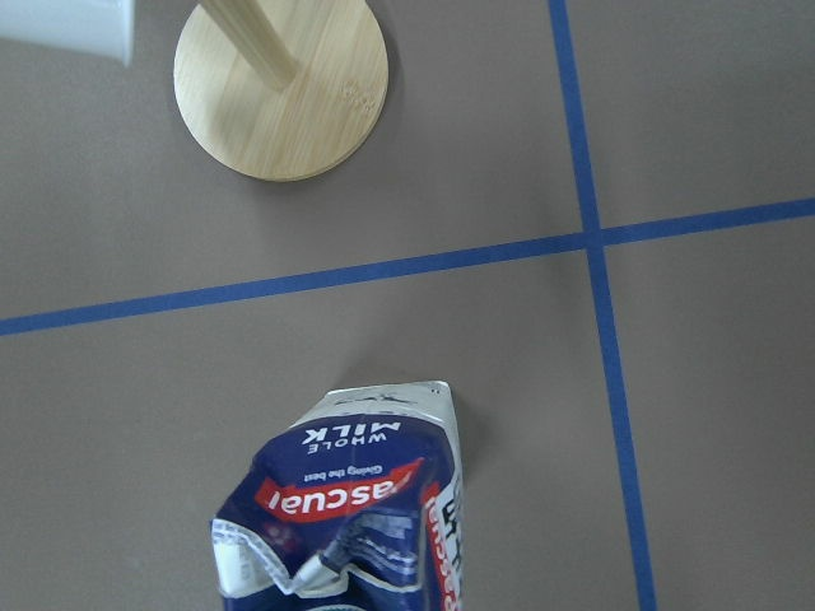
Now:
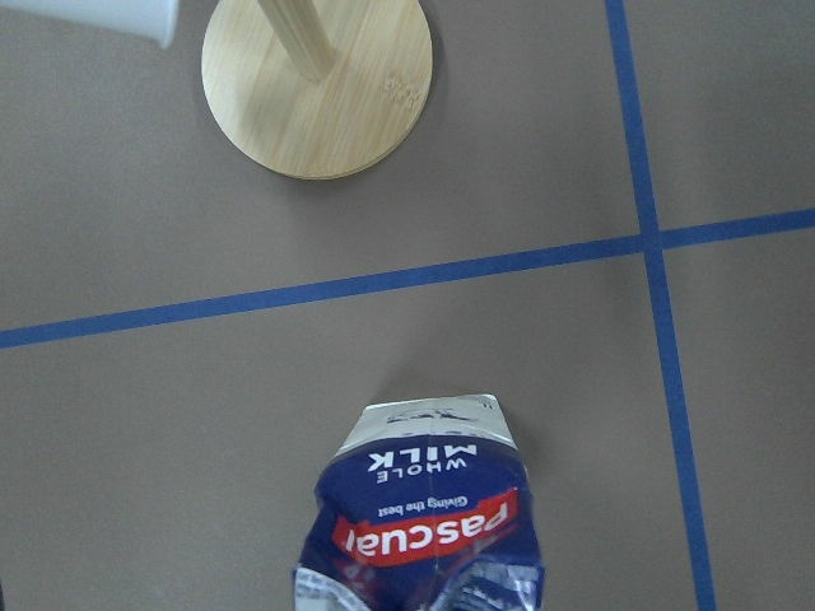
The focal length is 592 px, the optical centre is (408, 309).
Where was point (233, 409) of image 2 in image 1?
[205, 394]
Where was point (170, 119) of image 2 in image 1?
[146, 124]
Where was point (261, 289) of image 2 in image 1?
[230, 283]
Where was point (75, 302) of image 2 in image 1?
[59, 295]
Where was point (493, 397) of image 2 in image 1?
[445, 384]
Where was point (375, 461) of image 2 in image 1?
[309, 435]
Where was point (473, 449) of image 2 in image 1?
[396, 426]
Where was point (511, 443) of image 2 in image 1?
[441, 423]
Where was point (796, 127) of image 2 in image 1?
[729, 131]
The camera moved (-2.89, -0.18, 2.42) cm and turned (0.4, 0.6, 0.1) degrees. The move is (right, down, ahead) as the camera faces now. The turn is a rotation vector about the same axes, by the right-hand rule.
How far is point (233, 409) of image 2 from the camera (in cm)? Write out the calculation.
In image 1: (205, 394)
Lens distortion: small
With the camera's turn undone = (205, 394) rotated by (-0.4, -0.6, -0.1) degrees = (198, 399)
Shift in x = 198 - 233 = -35 px
Pixels from centre = 198 - 408 = -210 px
Depth = (focal length * move right - pixels from centre * move ahead) / shift = (592 * (-2.89) - (-210) * 2.42) / (-35) = (-1710.88 - (-508.2)) / (-35) = -1202.68 / (-35) = 34.4 cm
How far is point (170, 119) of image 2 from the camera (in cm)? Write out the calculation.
In image 1: (146, 124)
Lens distortion: small
With the camera's turn undone = (146, 124) rotated by (-0.4, -0.6, -0.1) degrees = (139, 128)
Shift in x = 139 - 170 = -31 px
Pixels from centre = 139 - 408 = -269 px
Depth = (focal length * move right - pixels from centre * move ahead) / shift = (592 * (-2.89) - (-269) * 2.42) / (-31) = (-1710.88 - (-650.98)) / (-31) = -1059.9 / (-31) = 34.2 cm
